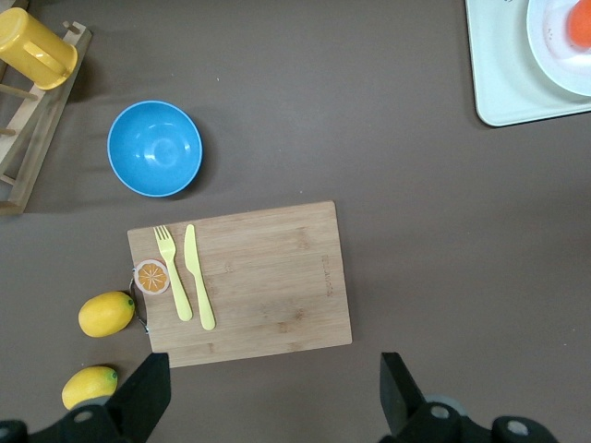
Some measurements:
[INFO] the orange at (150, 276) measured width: 5.5 cm
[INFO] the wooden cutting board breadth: 32.3 cm
